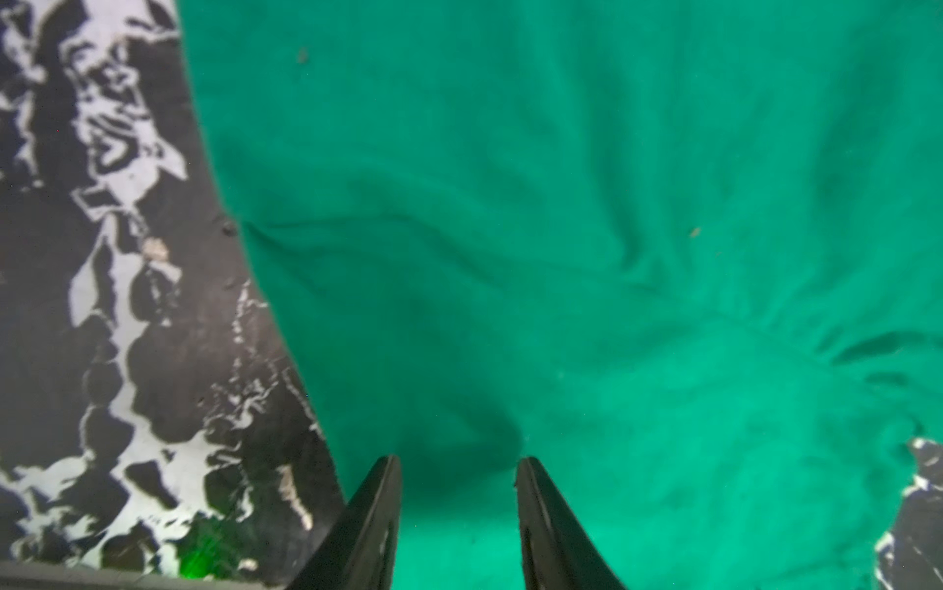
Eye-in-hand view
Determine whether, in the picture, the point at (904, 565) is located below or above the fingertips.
In the picture, the point at (904, 565) is below the fingertips.
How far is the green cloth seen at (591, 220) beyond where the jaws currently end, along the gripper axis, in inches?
1.0 in from the fingertips.
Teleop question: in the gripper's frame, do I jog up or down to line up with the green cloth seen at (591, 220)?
Move the gripper up.
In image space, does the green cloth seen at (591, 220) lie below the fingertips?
No.
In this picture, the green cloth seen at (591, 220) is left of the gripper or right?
Going by the photo, right.
